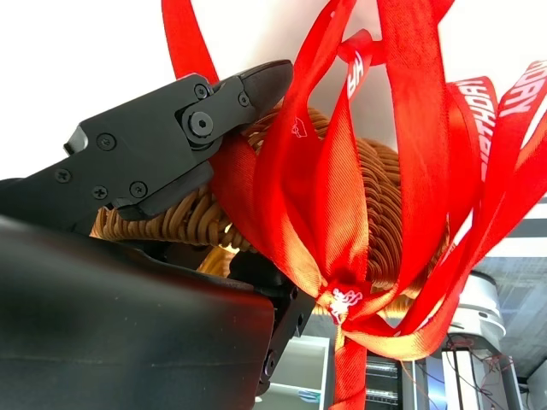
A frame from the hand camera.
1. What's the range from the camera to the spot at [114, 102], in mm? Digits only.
255
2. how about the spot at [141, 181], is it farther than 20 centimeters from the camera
No
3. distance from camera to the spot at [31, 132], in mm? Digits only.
297
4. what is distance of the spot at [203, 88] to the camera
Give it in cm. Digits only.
8.4
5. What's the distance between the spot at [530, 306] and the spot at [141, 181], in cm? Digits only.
193.6
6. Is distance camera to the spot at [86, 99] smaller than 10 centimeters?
No
